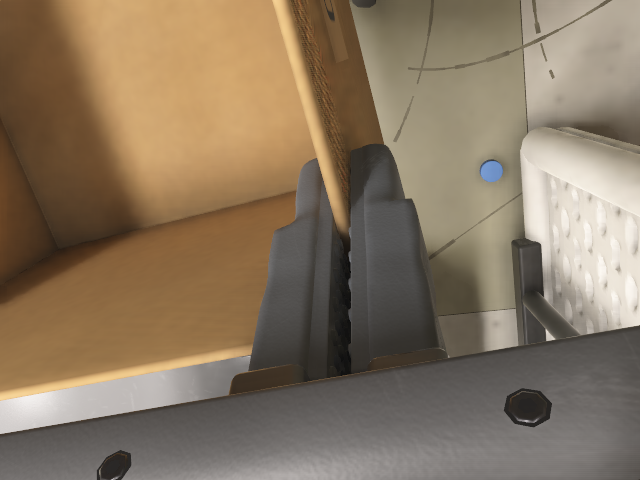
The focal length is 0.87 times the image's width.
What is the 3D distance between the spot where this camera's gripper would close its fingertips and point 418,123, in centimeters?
64.7

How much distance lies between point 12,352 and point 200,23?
0.175 meters

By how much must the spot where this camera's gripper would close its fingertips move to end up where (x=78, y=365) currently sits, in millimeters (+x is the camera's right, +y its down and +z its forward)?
(-75, 50, 0)

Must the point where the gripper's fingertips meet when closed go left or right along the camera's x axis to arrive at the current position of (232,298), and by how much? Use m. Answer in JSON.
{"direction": "left", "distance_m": 0.036}

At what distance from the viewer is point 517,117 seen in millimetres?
753

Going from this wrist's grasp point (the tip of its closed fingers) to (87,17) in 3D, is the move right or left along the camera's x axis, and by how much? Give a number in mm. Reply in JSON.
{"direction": "left", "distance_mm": 125}

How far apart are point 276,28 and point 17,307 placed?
170 millimetres

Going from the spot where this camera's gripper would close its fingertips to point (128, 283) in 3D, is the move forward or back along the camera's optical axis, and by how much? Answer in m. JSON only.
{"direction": "forward", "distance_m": 0.064}

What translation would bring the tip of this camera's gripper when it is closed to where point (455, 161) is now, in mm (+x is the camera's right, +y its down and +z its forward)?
(180, -94, 629)

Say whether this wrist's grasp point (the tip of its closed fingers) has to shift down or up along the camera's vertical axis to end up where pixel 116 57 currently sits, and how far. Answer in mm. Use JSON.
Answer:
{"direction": "up", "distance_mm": 77}

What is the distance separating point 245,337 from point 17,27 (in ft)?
0.788

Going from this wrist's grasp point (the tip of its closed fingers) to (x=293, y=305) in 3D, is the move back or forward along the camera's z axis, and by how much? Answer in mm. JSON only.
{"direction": "back", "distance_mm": 50}

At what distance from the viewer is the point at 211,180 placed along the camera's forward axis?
300 mm

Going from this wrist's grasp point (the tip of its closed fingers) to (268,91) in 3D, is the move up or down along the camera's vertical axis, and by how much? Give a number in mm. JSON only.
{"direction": "up", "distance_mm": 58}

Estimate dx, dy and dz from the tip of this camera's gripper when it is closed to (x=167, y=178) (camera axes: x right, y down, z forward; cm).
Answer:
(-9.2, -1.7, 15.0)

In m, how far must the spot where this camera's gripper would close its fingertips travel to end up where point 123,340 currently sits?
0.080

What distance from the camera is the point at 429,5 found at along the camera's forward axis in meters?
0.719

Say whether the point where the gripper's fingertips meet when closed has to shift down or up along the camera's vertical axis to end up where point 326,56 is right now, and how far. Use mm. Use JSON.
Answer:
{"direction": "up", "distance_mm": 32}

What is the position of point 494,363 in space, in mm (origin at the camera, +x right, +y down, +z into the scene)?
(20, 14, 65)

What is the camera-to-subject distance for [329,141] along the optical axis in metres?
0.121
